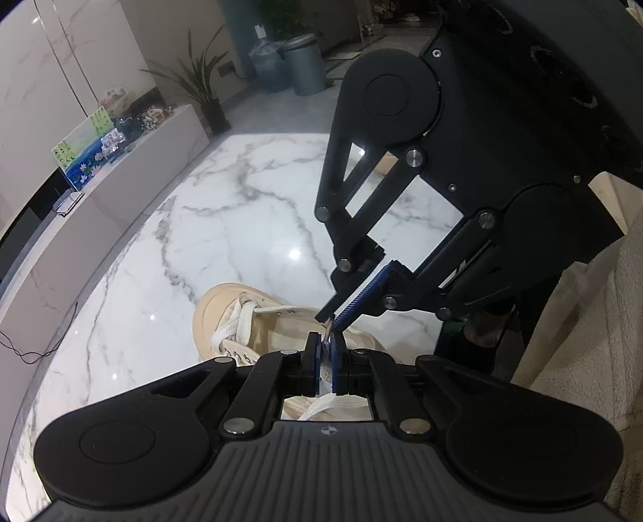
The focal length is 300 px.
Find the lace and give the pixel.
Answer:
(326,372)

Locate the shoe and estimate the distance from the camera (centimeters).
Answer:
(257, 321), 26.8 centimeters

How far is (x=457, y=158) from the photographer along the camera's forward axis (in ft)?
0.348

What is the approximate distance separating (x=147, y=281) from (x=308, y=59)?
1798 millimetres

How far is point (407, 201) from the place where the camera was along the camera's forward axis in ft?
1.356

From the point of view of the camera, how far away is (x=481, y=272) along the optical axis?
0.390 feet

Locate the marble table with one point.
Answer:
(225, 225)

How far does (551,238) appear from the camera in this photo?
9.9 centimetres

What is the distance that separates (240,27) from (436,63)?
7.832 feet

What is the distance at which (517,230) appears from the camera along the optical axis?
0.105 metres

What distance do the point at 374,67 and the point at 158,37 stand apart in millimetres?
1965

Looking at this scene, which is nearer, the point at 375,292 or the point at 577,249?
the point at 577,249

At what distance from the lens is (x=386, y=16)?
11.149 ft

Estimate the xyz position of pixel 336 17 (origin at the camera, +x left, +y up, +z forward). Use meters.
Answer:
(-0.102, 2.547, 2.272)

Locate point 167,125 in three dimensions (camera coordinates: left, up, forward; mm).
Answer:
(863, 773, 1329)

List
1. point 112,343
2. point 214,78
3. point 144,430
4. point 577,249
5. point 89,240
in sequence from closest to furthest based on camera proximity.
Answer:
point 144,430, point 577,249, point 112,343, point 89,240, point 214,78

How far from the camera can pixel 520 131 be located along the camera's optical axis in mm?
87

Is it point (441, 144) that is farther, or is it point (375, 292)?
point (375, 292)

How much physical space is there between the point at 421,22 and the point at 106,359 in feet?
17.524

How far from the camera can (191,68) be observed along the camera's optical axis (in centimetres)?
137.0
